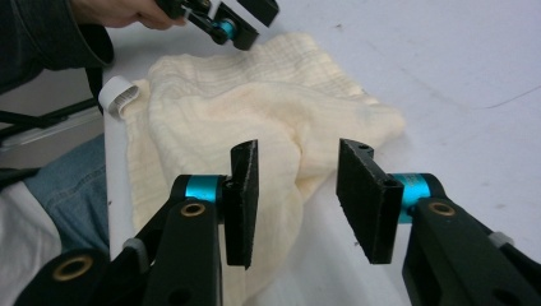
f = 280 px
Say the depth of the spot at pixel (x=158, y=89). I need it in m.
0.237 m.
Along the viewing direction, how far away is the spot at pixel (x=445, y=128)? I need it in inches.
7.6 in.
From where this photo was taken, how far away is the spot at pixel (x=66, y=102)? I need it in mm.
1319 mm.
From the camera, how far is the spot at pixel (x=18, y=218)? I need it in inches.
11.0 in.
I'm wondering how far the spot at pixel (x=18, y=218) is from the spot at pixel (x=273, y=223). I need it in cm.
28.1 cm.
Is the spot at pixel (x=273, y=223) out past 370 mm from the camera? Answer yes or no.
No.
